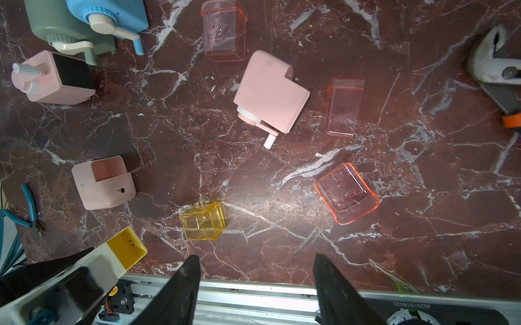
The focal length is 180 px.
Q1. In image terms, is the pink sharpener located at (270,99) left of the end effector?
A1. nope

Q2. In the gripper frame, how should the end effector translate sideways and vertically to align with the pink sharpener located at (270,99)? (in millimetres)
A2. 14 right / 53 up

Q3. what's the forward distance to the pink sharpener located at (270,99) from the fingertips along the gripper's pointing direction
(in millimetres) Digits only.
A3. 149

